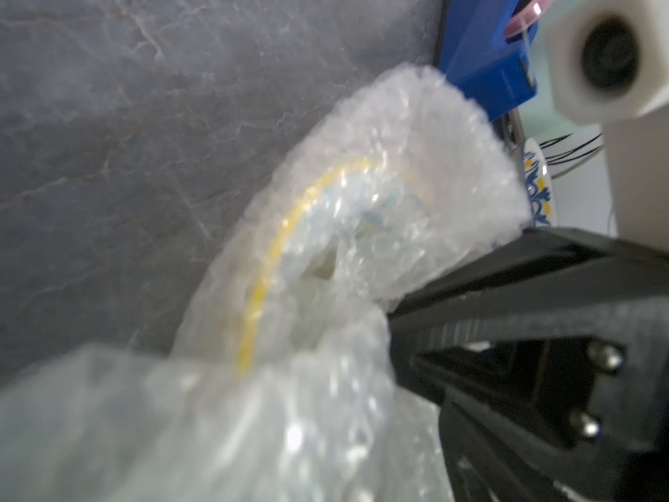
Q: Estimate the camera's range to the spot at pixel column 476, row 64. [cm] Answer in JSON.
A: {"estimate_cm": 23.6}
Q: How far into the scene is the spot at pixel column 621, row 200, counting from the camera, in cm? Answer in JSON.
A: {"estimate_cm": 10.6}
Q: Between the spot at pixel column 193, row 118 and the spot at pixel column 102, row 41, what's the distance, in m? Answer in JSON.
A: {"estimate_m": 0.033}
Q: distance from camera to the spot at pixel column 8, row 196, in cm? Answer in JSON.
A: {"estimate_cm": 6.7}
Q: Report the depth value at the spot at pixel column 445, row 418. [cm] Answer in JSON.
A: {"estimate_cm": 9.4}
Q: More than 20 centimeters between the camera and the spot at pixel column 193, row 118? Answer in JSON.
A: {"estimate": false}
